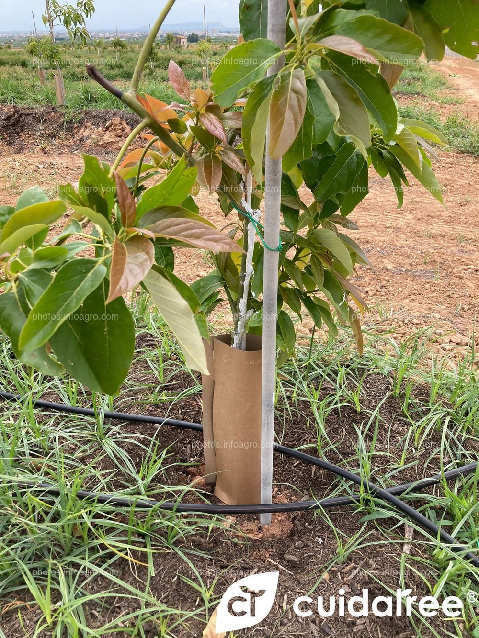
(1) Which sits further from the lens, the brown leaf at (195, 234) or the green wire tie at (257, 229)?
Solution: the green wire tie
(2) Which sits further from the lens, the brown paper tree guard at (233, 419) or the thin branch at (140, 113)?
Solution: the brown paper tree guard
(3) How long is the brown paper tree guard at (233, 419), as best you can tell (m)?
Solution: 0.40 meters
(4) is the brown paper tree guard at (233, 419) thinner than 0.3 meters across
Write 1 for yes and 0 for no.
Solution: 1
